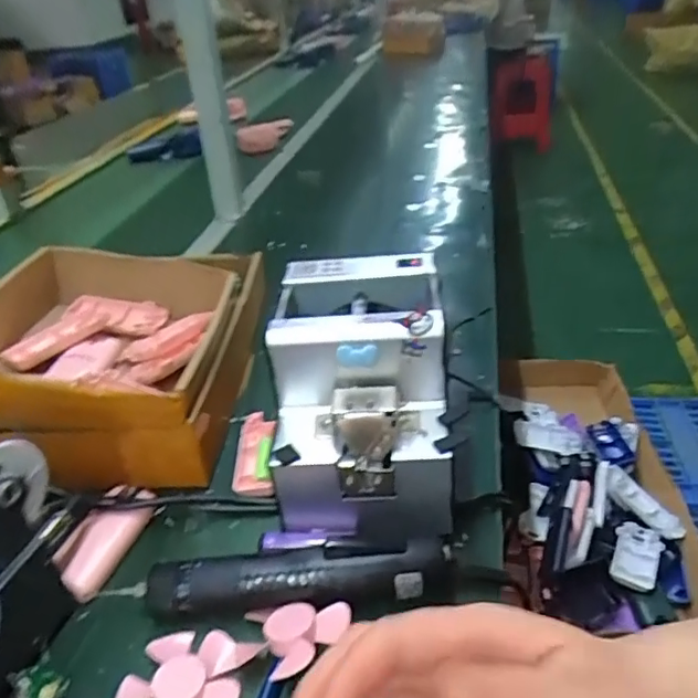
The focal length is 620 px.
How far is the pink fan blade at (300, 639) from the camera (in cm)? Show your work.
Edge pixels: (262, 625), (350, 625)
Physical size across the view ≈ 5.5 cm
Size in the image = 350 − 262 = 88 px
Distance from the camera = focal length × physical size / size in the image = 620 × 5.5 / 88 = 38.8 cm
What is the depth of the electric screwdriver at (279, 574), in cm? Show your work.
Edge pixels: (144, 587), (453, 567)
Physical size across the view ≈ 20.6 cm
Size in the image = √((453 − 144)² + (587 − 567)²) = 310 px
Distance from the camera = focal length × physical size / size in the image = 620 × 20.6 / 310 = 41.2 cm
